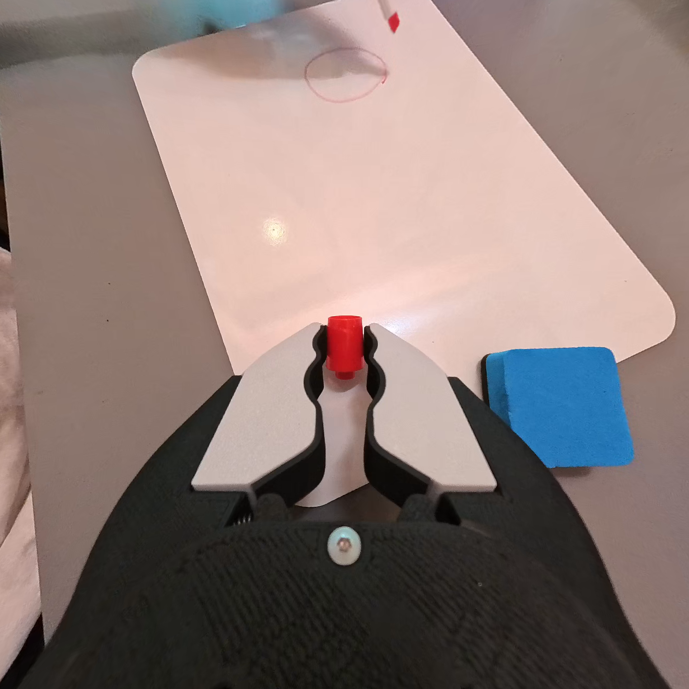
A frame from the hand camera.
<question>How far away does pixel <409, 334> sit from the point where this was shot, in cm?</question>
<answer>15.3 cm</answer>
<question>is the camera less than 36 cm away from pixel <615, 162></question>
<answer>Yes</answer>
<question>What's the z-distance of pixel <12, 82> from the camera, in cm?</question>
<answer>20.2 cm</answer>
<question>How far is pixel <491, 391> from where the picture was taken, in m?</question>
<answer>0.133 m</answer>
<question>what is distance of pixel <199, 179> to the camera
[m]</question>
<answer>0.180 m</answer>
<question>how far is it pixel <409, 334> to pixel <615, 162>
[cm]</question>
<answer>18.1 cm</answer>
